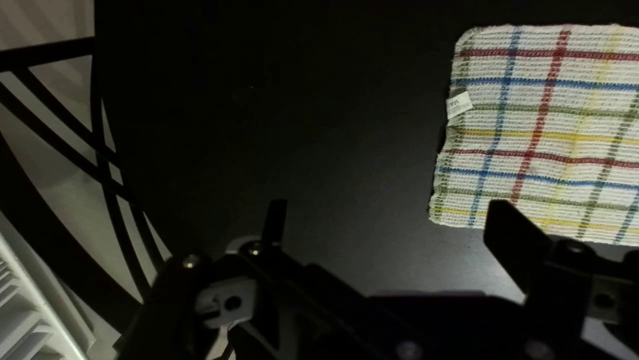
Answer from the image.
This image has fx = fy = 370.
Who is nearer to the camera, the small white tag at pixel (x=459, y=104) or the point at (x=119, y=304)?
Answer:
the small white tag at pixel (x=459, y=104)
Check whether the distance from the camera to the point at (x=16, y=281) is below 270 mm.
Answer:
no
Does the point at (x=539, y=344) appear closer to the camera than the point at (x=529, y=198) in this picture?
Answer:
yes
Looking at this photo, what's the depth of the point at (x=203, y=84)? A rough figure will do.
Answer:
478 mm
Any idea how far the point at (x=16, y=281) is from the small white tag at pixel (x=459, y=104)? A rough figure will do.
Answer:
665 mm
